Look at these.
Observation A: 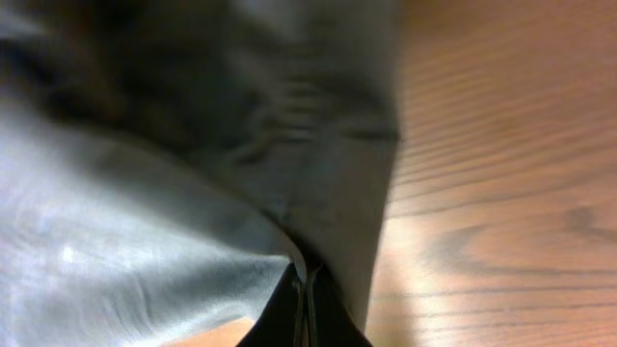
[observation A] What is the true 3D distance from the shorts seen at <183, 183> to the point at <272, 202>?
5.7 cm
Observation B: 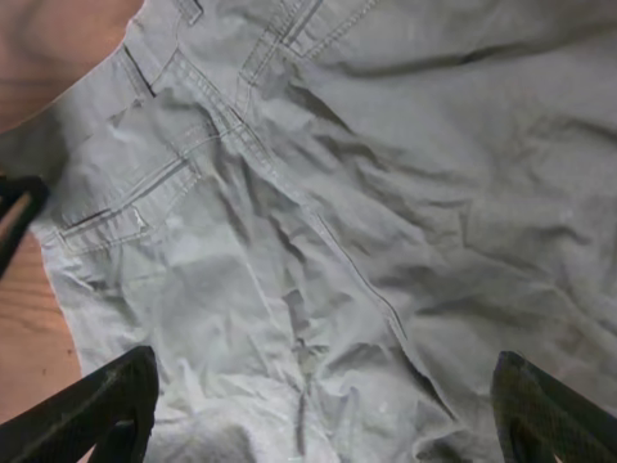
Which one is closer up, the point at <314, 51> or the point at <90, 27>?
the point at <314, 51>
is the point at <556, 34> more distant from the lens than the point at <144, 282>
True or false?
false
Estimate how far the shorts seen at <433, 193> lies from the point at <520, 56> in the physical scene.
9.4 cm
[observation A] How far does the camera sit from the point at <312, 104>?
16.9 cm
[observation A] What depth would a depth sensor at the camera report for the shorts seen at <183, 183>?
19.5 cm
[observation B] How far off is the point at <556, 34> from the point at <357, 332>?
22.2 cm
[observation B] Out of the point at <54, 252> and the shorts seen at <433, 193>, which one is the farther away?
the point at <54, 252>
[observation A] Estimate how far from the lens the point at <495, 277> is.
20.8 cm
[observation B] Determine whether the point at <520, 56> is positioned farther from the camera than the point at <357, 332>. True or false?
false
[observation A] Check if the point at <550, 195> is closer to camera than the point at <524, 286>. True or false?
true
